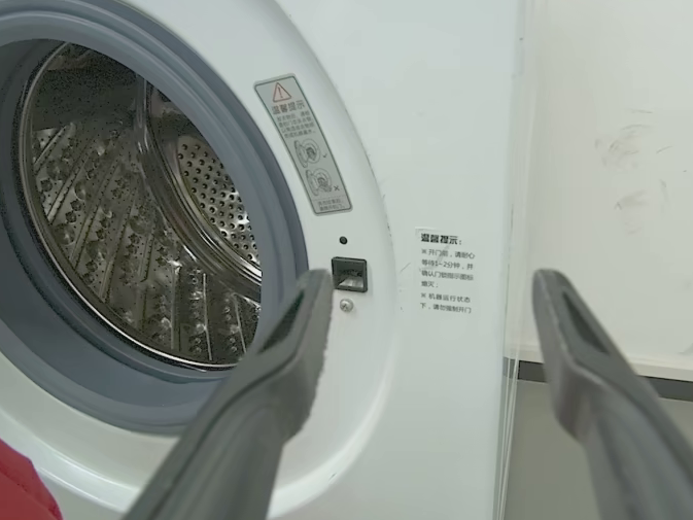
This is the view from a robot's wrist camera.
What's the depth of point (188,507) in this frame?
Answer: approx. 6.5 cm
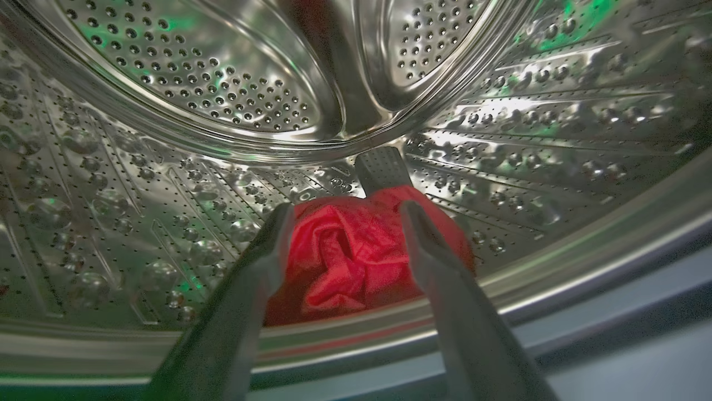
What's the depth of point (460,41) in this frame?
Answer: approx. 35.4 cm
